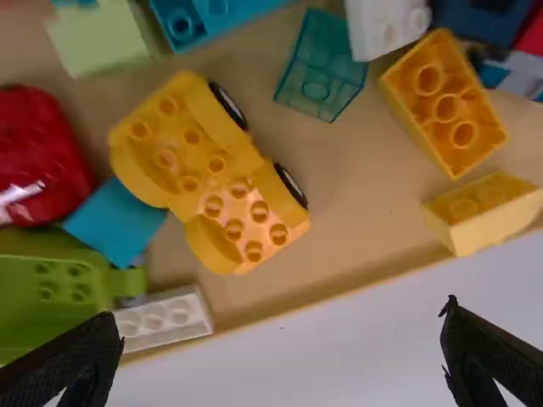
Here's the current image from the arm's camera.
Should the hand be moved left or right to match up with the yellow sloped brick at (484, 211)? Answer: Should be right.
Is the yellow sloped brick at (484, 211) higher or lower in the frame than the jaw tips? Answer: The yellow sloped brick at (484, 211) is higher in the frame.
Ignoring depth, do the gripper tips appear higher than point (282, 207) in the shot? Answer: No.
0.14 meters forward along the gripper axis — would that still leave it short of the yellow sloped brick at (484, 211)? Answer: no
